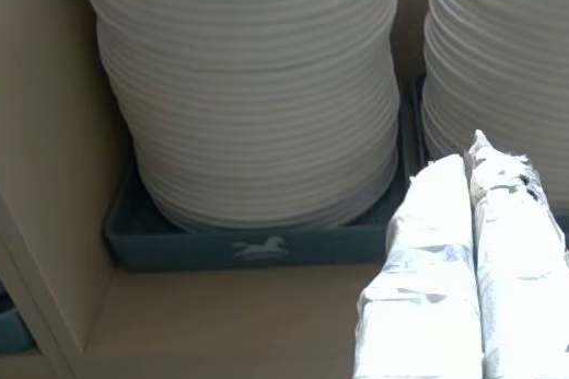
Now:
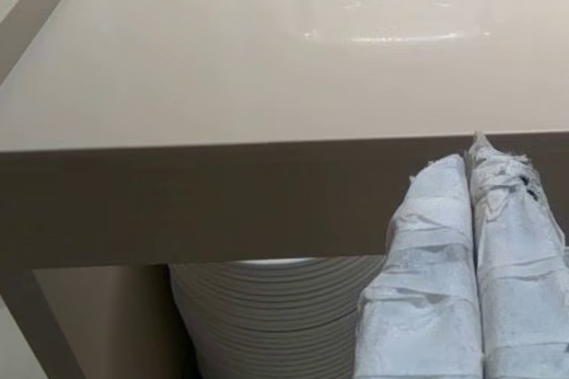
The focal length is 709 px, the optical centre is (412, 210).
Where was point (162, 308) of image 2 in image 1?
[86, 70]
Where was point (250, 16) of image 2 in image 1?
out of view
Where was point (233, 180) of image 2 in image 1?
out of view
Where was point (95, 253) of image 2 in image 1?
out of view
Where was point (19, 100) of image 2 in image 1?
out of view
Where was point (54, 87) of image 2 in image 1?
out of view
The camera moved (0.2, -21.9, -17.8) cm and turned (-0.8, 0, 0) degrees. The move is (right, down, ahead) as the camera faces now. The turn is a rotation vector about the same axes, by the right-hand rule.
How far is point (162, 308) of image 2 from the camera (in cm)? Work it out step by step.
Same point in image 1: (86, 70)
Lens distortion: small
With the camera's turn undone = (86, 70) rotated by (0.8, 0, 0) degrees = (85, 60)
Shift in y = 60 − 308 = -248 px
Pixels from centre = 60 − 210 = -150 px
Depth = (focal length × move down − pixels from centre × move ahead) / shift = (709 × (-21.9) − (-150) × (-17.8)) / (-248) = (-15527.1 − 2670) / (-248) = -18197.1 / (-248) = 73.4 cm
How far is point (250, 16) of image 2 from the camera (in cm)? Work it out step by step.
Same point in image 1: out of view, so can't triangulate
Estimated depth ≈ 50.9 cm
